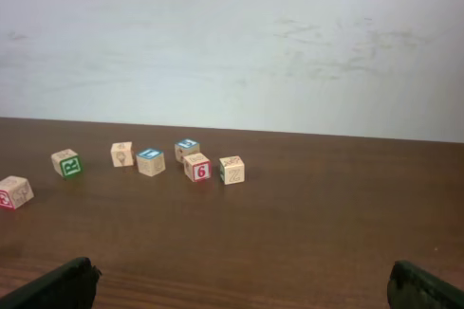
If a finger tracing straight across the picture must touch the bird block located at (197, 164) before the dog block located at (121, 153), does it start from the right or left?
Right.

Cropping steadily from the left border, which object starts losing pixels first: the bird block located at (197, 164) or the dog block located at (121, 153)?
The dog block.

